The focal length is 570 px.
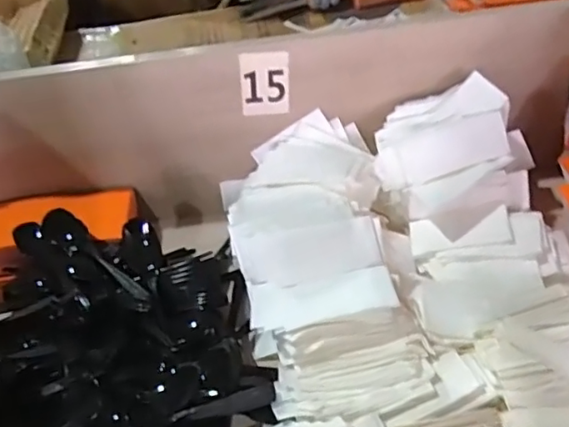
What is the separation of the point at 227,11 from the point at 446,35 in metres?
0.61

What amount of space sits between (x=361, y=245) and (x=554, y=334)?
179mm

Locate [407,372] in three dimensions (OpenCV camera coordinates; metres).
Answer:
(0.102, 0.132, 0.478)

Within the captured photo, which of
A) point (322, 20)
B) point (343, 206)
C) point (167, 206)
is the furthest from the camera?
point (322, 20)

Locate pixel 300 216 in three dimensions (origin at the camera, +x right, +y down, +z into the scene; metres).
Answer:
(0.015, 0.003, 0.532)

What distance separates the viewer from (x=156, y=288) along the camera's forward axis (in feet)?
1.77

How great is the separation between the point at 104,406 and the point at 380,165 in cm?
34.4

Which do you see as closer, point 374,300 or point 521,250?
point 374,300

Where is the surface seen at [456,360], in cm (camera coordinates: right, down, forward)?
(14.6, 12.5, 49.2)

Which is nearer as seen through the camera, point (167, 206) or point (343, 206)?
point (343, 206)

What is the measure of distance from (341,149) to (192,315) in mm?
235

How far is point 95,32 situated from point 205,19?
8.24 inches

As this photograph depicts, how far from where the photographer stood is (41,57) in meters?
0.93

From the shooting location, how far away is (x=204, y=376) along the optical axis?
19.89 inches

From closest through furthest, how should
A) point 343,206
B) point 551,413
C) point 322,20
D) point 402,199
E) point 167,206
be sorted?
point 551,413, point 343,206, point 402,199, point 167,206, point 322,20

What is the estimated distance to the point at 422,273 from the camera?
0.59m

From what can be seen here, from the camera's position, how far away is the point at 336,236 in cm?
51.1

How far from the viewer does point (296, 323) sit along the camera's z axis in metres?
0.48

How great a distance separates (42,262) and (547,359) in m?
0.47

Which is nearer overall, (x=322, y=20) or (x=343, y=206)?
(x=343, y=206)

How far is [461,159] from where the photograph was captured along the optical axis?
22.95 inches

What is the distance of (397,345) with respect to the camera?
0.49m

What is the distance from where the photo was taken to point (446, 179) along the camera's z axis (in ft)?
1.94
